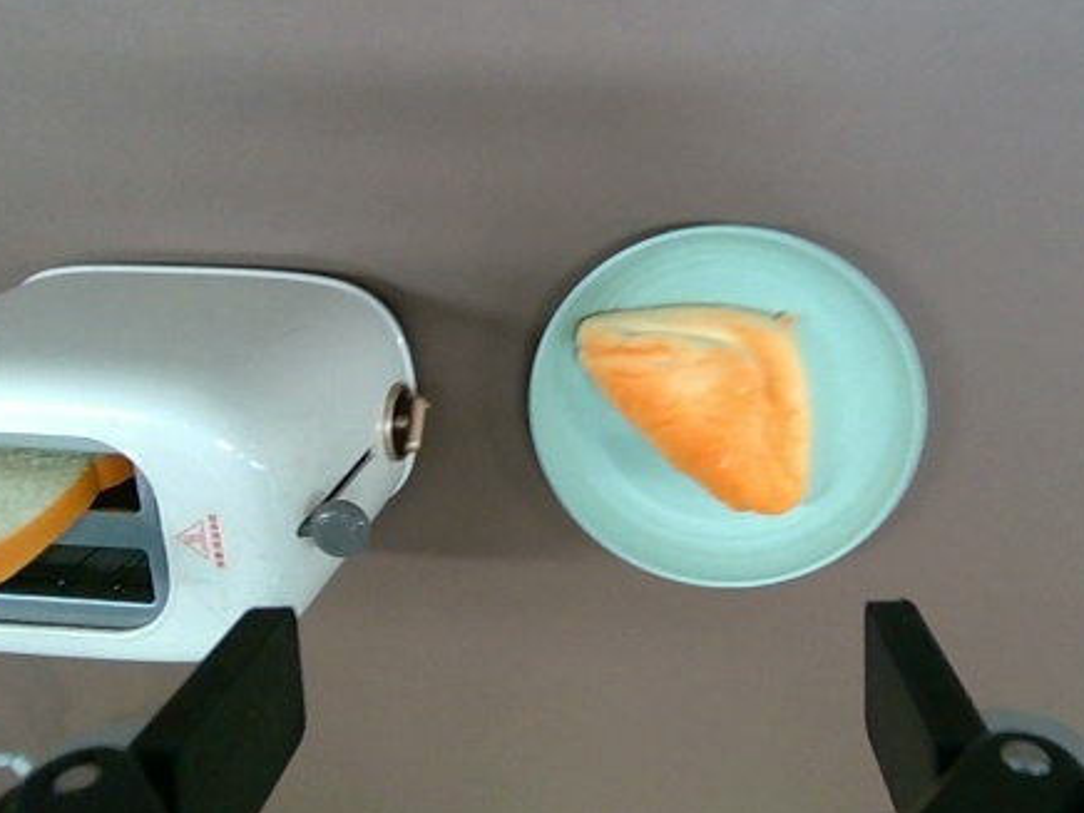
I'm wondering whether the green plate is less wide than 100 millimetres.

No.

What's the range from the camera to the green plate?

~519 millimetres.

